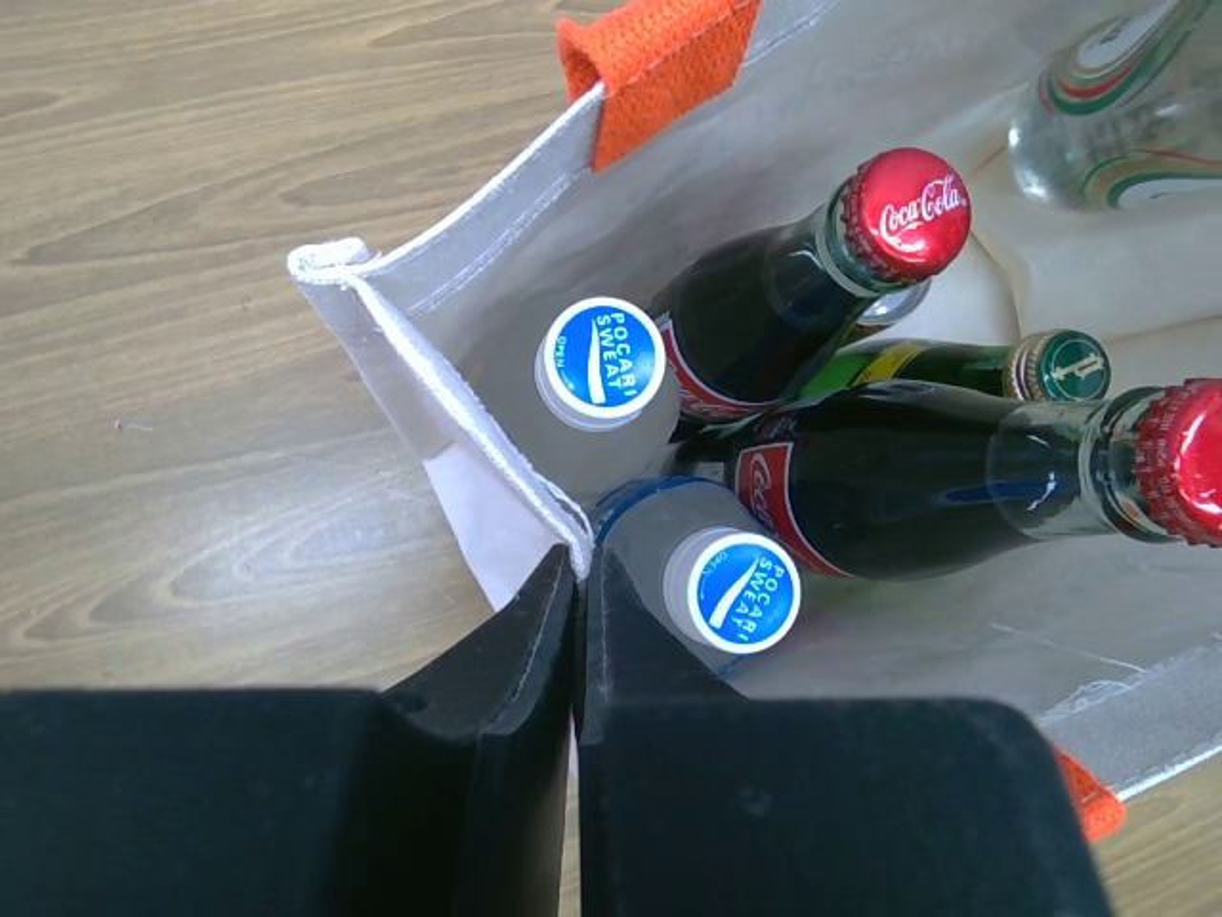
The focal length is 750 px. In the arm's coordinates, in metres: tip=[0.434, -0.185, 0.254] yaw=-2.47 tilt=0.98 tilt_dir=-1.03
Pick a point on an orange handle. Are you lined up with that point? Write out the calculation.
Orange handle: at (663, 56)
Where the gripper would land if lowered vertically: (518, 548)
Gap right in the image: about 0.011 m
Gap up in the image: about 0.091 m
Image right, in the arm's axes = (cos(yaw), sin(yaw)) = (cos(-2.47), sin(-2.47)) = (-0.783, -0.622)
Image up, in the arm's axes = (-sin(yaw), cos(yaw)) = (0.622, -0.783)
Move = gap right * image right + gap up * image up = 0.011 * (-0.783, -0.622) + 0.091 * (0.622, -0.783) = (0.048, -0.078) m
Goal = tip + move = (0.434, -0.185) + (0.048, -0.078) = (0.482, -0.263) m
Distance to move = sqrt(0.048^2 + (-0.078)^2) = 0.092 m
Lined up (within 0.02 m)? 0.092 >= 0.02, so no
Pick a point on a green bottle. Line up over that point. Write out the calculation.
Green bottle: at (1051, 363)
Where the gripper would land if lowered vertically: (518, 548)
Gap right in the image: about 0.149 m
Gap up in the image: about 0.056 m
Image right, in the arm's axes = (cos(yaw), sin(yaw)) = (cos(-2.47), sin(-2.47)) = (-0.783, -0.622)
Image up, in the arm's axes = (-sin(yaw), cos(yaw)) = (0.622, -0.783)
Move = gap right * image right + gap up * image up = 0.149 * (-0.783, -0.622) + 0.056 * (0.622, -0.783) = (-0.082, -0.137) m
Goal = tip + move = (0.434, -0.185) + (-0.082, -0.137) = (0.352, -0.322) m
Distance to move = sqrt((-0.082)^2 + (-0.137)^2) = 0.160 m
Lined up to begin with (within 0.02 m)? 0.160 >= 0.02, so no
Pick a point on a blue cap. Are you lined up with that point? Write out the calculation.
Blue cap: at (600, 367)
Where the gripper would land if lowered vertically: (518, 548)
Gap right in the image: about 0.008 m
Gap up in the image: about 0.045 m
Image right, in the arm's axes = (cos(yaw), sin(yaw)) = (cos(-2.47), sin(-2.47)) = (-0.783, -0.622)
Image up, in the arm's axes = (-sin(yaw), cos(yaw)) = (0.622, -0.783)
Move = gap right * image right + gap up * image up = 0.008 * (-0.783, -0.622) + 0.045 * (0.622, -0.783) = (0.022, -0.040) m
Goal = tip + move = (0.434, -0.185) + (0.022, -0.040) = (0.456, -0.225) m
Distance to move = sqrt(0.022^2 + (-0.040)^2) = 0.046 m
Lined up (within 0.02 m)? 0.046 >= 0.02, so no
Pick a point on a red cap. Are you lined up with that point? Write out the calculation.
Red cap: at (905, 218)
Where the gripper would land if lowered vertically: (518, 548)
Gap right in the image: about 0.065 m
Gap up in the image: about 0.069 m
Image right, in the arm's axes = (cos(yaw), sin(yaw)) = (cos(-2.47), sin(-2.47)) = (-0.783, -0.622)
Image up, in the arm's axes = (-sin(yaw), cos(yaw)) = (0.622, -0.783)
Move = gap right * image right + gap up * image up = 0.065 * (-0.783, -0.622) + 0.069 * (0.622, -0.783) = (-0.008, -0.094) m
Goal = tip + move = (0.434, -0.185) + (-0.008, -0.094) = (0.426, -0.279) m
Distance to move = sqrt((-0.008)^2 + (-0.094)^2) = 0.094 m
Lined up (within 0.02 m)? 0.094 >= 0.02, so no
